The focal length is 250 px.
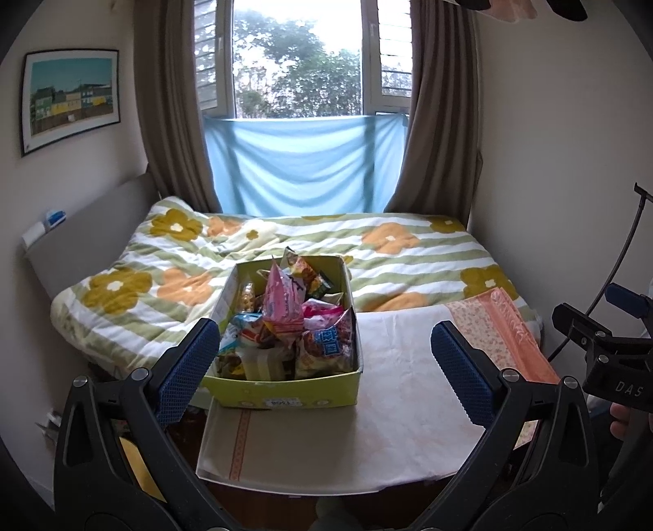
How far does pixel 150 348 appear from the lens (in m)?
0.630

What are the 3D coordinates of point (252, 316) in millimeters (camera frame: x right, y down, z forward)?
(-128, 115, 412)

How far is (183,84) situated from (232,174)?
28.30 inches

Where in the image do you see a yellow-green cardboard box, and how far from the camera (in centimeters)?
(281,394), 31.6 centimeters

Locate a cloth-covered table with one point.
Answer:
(387,408)

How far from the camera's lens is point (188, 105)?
114.6 cm

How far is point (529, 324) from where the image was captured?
65.0 cm

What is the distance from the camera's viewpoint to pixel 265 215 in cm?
172.6

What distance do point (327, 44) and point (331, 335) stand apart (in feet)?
5.396

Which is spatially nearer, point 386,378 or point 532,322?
point 386,378

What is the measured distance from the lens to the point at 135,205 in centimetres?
113.8

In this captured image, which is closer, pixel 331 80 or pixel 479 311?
pixel 479 311

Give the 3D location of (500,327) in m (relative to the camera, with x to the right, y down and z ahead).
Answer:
(0.427, 0.191, 0.489)

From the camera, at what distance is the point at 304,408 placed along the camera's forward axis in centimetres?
35.5

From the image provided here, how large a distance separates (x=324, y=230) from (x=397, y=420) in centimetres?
104.4

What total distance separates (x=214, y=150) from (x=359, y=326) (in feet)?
4.890

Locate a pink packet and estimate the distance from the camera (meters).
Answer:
[281,304], 0.359 meters

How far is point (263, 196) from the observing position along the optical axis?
166.2 centimetres

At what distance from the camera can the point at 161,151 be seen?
4.100 feet

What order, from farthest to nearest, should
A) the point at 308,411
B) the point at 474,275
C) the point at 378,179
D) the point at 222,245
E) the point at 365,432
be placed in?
the point at 378,179
the point at 222,245
the point at 474,275
the point at 308,411
the point at 365,432
